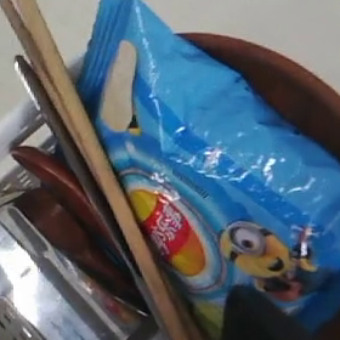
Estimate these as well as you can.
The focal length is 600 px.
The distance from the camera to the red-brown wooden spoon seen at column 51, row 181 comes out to 9 in.
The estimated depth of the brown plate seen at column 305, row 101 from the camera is 8 in.
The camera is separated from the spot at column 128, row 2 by 8 in.
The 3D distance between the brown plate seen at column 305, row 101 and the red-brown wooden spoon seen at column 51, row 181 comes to 4 in.
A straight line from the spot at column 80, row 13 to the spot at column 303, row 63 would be 5 in long.
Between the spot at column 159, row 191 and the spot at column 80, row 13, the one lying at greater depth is the spot at column 80, row 13.
